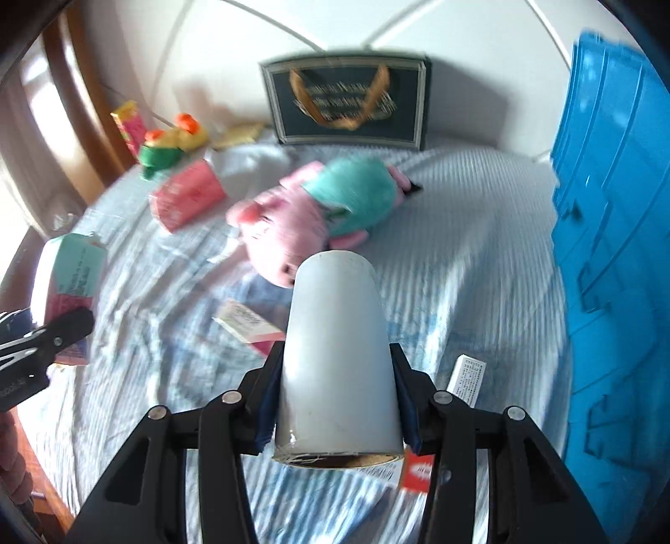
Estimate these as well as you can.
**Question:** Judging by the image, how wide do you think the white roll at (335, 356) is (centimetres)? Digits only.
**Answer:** 4.2

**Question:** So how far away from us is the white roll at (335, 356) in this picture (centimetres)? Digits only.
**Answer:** 8.8

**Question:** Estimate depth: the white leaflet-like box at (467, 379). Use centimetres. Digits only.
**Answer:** 18.5

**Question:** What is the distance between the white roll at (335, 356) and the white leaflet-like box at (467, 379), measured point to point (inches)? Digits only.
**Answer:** 6.2

